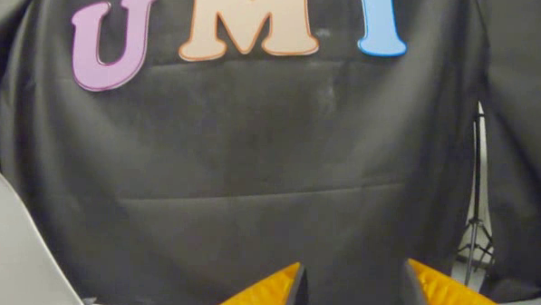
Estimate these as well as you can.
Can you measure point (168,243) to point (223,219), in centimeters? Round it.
20
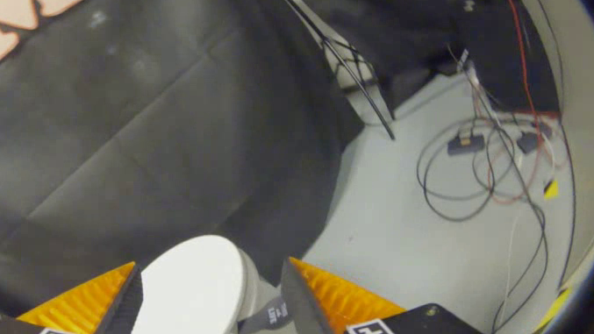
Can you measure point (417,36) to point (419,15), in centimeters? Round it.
11
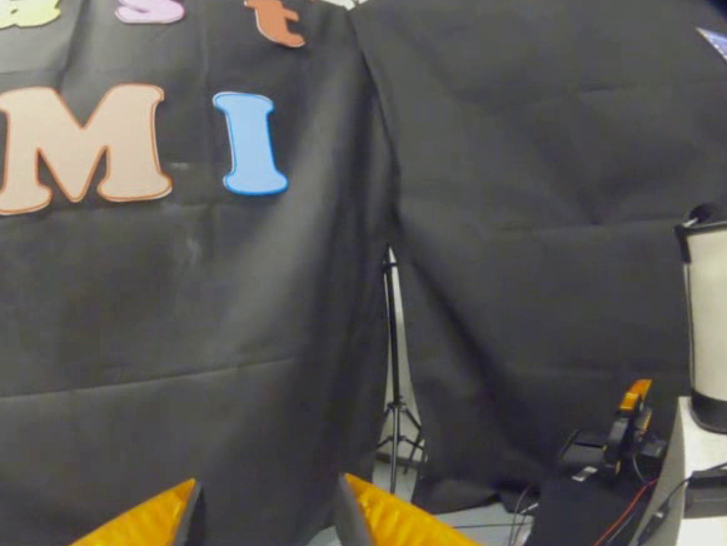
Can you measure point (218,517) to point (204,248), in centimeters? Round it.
72
